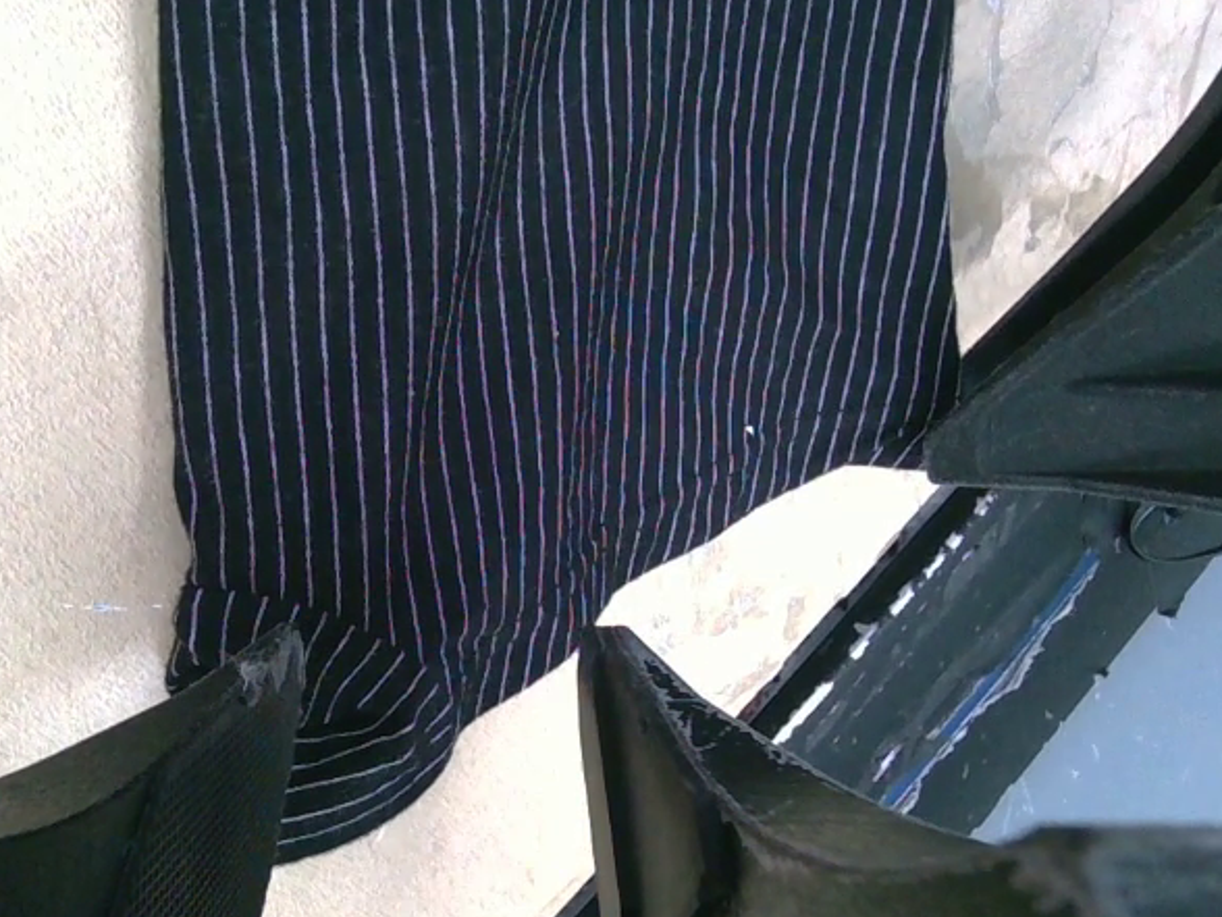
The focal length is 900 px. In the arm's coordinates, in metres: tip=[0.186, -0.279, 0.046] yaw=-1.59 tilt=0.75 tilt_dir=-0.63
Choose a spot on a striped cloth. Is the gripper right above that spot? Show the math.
Striped cloth: at (555, 206)
Going straight down, the gripper lands at: (396, 594)
Offset right in the image ~ 0.038 m
Offset up in the image ~ 0.073 m
Image right, in the arm's axes = (cos(yaw), sin(yaw)) = (cos(-1.59), sin(-1.59)) = (-0.019, -1.000)
Image up, in the arm's axes = (-sin(yaw), cos(yaw)) = (1.000, -0.019)
Move = offset right * image right + offset up * image up = 0.038 * (-0.019, -1.000) + 0.073 * (1.000, -0.019) = (0.072, -0.039) m
New position = tip + move = (0.186, -0.279) + (0.072, -0.039) = (0.258, -0.318) m
Length of the move = sqrt(0.072**2 + (-0.039)**2) = 0.082 m
Lined up (within 0.02 m)? 0.082 >= 0.02, so no
